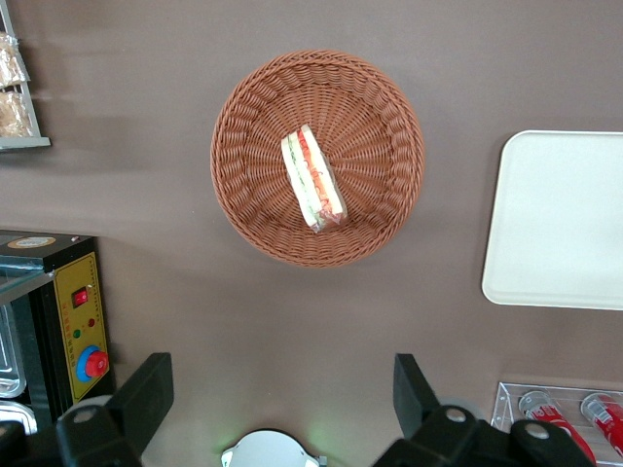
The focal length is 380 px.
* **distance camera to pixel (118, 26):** 53.6 cm.
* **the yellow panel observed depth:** 59.2 cm.
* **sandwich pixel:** (313, 177)
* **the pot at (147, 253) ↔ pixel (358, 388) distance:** Not found.
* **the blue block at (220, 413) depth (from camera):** Not visible.
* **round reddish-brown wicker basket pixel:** (380, 146)
